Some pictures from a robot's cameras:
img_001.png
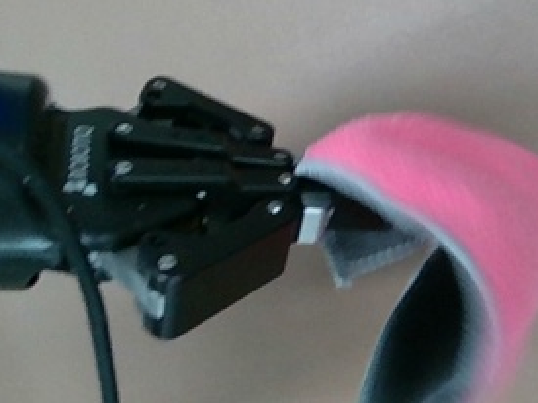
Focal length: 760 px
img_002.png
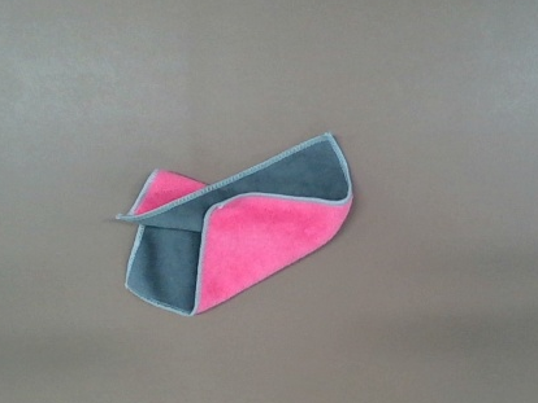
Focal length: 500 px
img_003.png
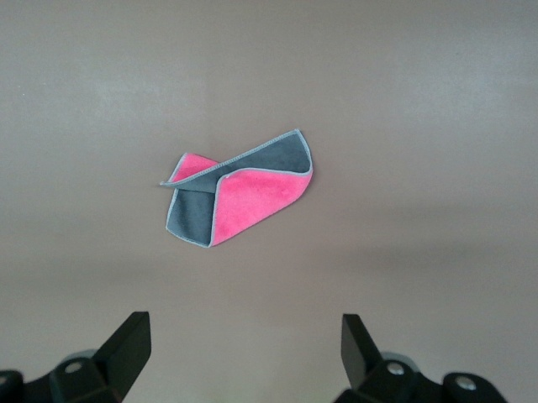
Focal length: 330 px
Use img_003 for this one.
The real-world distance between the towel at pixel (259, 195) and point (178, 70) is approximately 0.23 m.
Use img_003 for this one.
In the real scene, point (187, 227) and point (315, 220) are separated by 0.22 m, point to point.
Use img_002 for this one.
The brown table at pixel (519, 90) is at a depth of 0.51 m.
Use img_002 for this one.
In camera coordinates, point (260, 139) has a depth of 0.53 m.
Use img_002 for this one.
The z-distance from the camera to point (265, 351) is 0.55 m.
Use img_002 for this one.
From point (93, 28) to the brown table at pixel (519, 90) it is 0.44 m.
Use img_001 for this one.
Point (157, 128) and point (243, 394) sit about 0.38 m from each other.
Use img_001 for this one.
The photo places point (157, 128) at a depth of 0.34 m.
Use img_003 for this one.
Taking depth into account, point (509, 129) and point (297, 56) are 0.36 m apart.
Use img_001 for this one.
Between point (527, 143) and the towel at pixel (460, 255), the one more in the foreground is the towel at pixel (460, 255).
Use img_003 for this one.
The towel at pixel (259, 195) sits 0.53 m from the camera.
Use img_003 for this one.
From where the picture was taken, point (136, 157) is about 0.53 m away.
